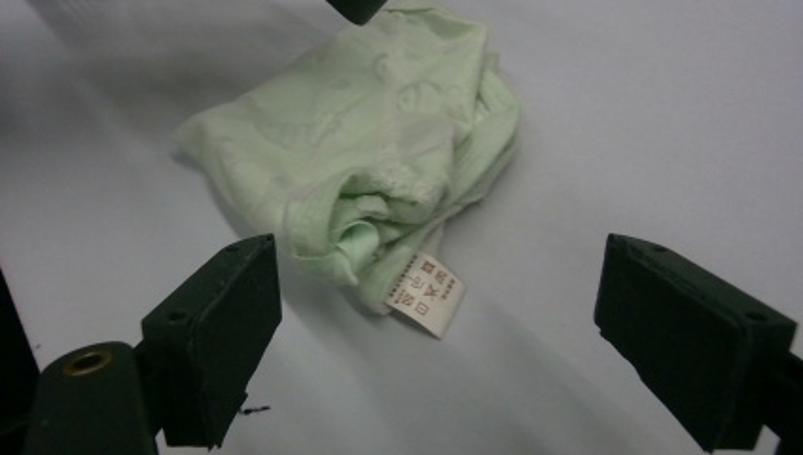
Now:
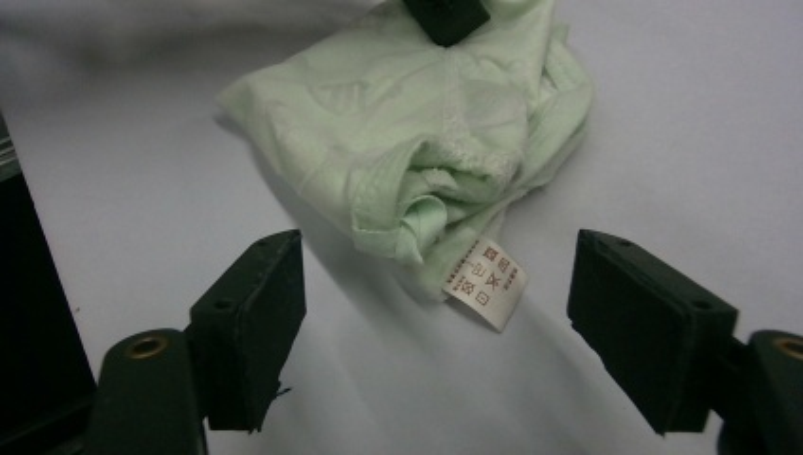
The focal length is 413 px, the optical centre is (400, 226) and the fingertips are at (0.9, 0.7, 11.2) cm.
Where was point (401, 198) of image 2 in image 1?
[333, 225]
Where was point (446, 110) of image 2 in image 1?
[381, 141]
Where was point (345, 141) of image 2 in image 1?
[289, 172]
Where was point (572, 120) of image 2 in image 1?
[500, 140]
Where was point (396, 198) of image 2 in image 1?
[328, 226]
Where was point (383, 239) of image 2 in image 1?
[320, 264]
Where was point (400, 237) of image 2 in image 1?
[335, 261]
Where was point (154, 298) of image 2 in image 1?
[112, 326]
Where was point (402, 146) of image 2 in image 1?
[332, 179]
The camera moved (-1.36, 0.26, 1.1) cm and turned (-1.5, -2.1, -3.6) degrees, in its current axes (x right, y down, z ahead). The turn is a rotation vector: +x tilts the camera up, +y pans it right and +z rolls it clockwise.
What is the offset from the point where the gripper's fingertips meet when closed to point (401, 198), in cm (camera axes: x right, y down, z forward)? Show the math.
In image 1: (333, 225)
Lens distortion: small
Without the rotation = (333, 225) rotated by (1.5, 2.1, 3.6) degrees = (349, 211)
Parallax in x = 349 - 401 = -52 px
Pixels from centre = 349 - 400 = -51 px
Depth = (focal length * move right - pixels from centre * move ahead) / parallax = (413 * (-1.36) - (-51) * 1.1) / (-52) = (-561.68 - (-56.1)) / (-52) = -505.58 / (-52) = 9.7 cm
Right of the camera = (x - centre x) * depth / focal length = (401 - 400) * 9.7 / 413 = 0.0 cm
Down from the camera = (y - centre y) * depth / focal length = (198 - 226) * 9.7 / 413 = -0.7 cm
Offset = (right, down, depth) - fingertips = (0.0, -0.7, 9.7) - (0.9, 0.7, 11.2) = (-0.9, -1.4, -1.5) cm
Between the fingers? maybe
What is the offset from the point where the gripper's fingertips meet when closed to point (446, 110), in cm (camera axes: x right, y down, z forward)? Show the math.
In image 1: (381, 141)
Lens distortion: small
Without the rotation = (381, 141) rotated by (1.5, 2.1, 3.6) degrees = (402, 129)
Parallax in x = 402 - 446 = -44 px
Pixels from centre = 402 - 400 = 2 px
Depth = (focal length * move right - pixels from centre * move ahead) / parallax = (413 * (-1.36) - 2 * 1.1) / (-44) = (-561.68 - 2.2) / (-44) = -563.88 / (-44) = 12.8 cm
Right of the camera = (x - centre x) * depth / focal length = (446 - 400) * 12.8 / 413 = 1.4 cm
Down from the camera = (y - centre y) * depth / focal length = (110 - 226) * 12.8 / 413 = -3.6 cm
Offset = (right, down, depth) - fingertips = (1.4, -3.6, 12.8) - (0.9, 0.7, 11.2) = (0.5, -4.3, 1.6) cm
Between the fingers? no
